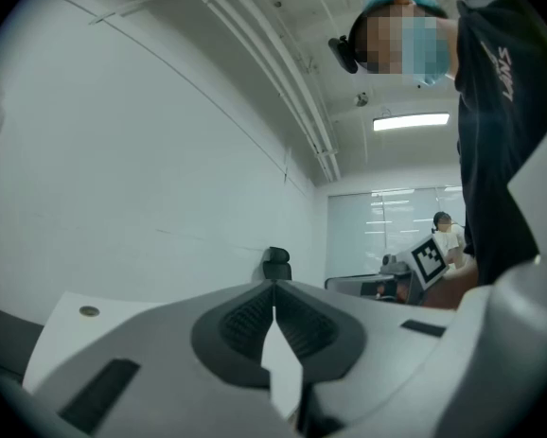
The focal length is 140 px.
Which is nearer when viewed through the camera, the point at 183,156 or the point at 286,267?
the point at 183,156

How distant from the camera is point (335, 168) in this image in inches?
97.87

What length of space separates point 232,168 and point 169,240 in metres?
0.743

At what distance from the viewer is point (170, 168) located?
71.9cm

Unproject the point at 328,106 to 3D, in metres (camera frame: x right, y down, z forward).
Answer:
(1.030, -2.088, 2.095)

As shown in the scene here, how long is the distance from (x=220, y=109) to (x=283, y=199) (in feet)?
4.090

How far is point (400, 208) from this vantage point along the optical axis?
2.058m

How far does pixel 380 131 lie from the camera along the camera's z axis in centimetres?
214.4

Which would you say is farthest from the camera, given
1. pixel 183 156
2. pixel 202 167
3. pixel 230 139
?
pixel 230 139

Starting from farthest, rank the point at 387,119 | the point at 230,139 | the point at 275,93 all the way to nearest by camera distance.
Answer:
the point at 275,93 → the point at 387,119 → the point at 230,139

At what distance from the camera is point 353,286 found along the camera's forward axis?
17.9cm

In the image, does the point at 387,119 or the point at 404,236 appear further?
the point at 404,236

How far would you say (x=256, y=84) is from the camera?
1.433m

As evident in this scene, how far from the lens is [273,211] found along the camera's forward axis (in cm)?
165.5

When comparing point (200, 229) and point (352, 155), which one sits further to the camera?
point (352, 155)

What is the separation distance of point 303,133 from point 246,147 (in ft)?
6.104

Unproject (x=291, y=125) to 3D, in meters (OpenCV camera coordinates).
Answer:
(0.309, -1.666, 2.222)

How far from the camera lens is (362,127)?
68.44 inches

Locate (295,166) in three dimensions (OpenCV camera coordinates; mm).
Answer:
(373, -873, 2273)

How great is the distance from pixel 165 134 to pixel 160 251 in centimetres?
69.1

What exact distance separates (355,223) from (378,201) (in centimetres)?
61.1

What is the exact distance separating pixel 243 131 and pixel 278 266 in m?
1.448

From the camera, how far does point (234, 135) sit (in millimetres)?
1150
